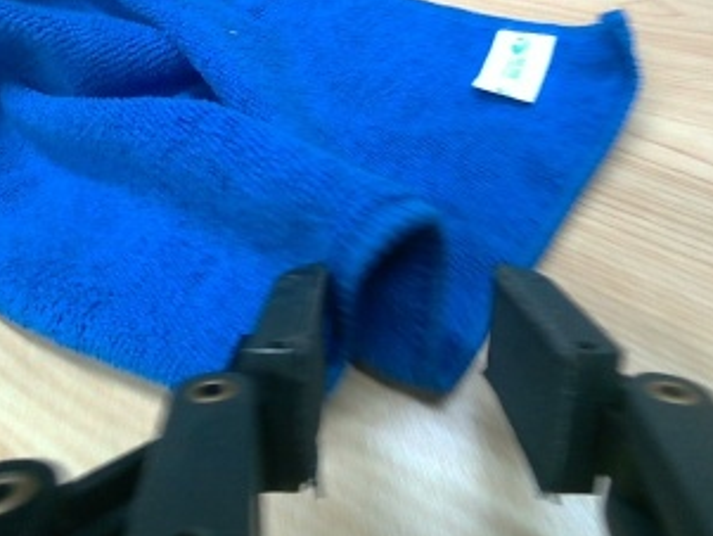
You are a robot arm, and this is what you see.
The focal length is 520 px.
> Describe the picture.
A black two-fingered gripper is at a folded blue cloth with a small white tag, lying on a light wood-grain surface.
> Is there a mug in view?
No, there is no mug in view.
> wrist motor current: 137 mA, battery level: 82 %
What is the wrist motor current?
137 mA
> Please determine how far apart the spot at (519,126) and the small white label at (515,65) are. A rough figure will do.
0.03 m
> If I'm looking through this camera, how far away is the spot at (193,164)? A rough figure will do.
0.13 m
> how far away is the small white label at (515,65) from the camera in this shot
A rough figure will do.
0.18 m
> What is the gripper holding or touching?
Part of a blue cloth
